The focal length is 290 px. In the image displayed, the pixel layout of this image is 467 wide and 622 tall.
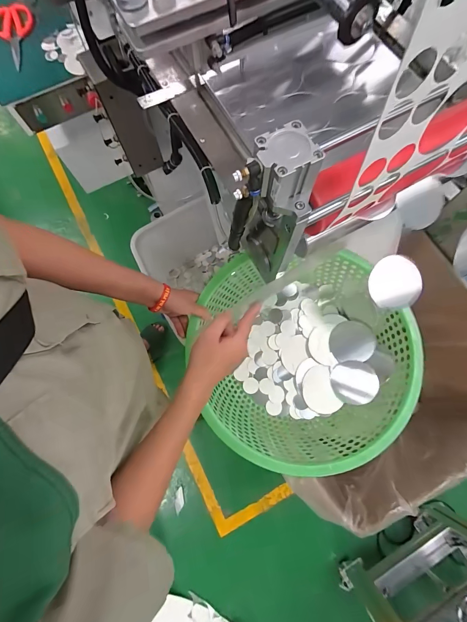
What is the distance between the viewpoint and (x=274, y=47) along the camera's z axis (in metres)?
0.598

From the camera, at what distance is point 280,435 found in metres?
0.611

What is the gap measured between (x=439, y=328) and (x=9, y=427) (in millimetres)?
970

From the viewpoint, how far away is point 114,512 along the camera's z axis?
33.0 cm

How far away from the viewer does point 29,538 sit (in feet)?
0.539

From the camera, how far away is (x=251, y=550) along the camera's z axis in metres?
1.684

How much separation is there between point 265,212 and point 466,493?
6.637ft

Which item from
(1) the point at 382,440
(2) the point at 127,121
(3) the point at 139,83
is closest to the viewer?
(1) the point at 382,440

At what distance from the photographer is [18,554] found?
158 mm

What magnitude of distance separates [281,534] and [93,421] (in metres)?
1.924

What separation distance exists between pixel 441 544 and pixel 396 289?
105.4cm

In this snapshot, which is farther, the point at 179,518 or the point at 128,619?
the point at 179,518

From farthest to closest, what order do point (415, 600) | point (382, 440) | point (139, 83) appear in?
1. point (415, 600)
2. point (139, 83)
3. point (382, 440)

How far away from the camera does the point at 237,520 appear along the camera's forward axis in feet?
3.914

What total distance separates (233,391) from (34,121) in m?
0.919

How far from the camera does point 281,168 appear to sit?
28.1 centimetres

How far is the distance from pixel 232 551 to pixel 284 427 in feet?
5.205

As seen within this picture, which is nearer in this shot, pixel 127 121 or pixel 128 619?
pixel 128 619

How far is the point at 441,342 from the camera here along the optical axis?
844 mm

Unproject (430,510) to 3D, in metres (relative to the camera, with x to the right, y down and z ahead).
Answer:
(0.765, 0.774, 1.137)

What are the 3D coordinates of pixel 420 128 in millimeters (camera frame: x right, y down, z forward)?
(192, -188, 302)

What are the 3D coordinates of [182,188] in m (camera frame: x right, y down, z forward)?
(-0.215, -0.521, 1.249)

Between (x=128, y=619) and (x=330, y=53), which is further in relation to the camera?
(x=330, y=53)
